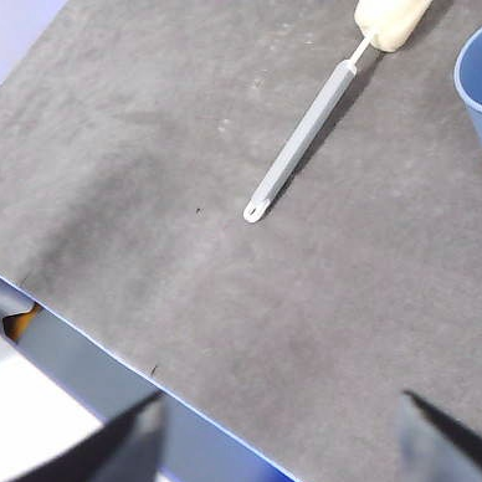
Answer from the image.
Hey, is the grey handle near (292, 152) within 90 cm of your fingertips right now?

Yes.

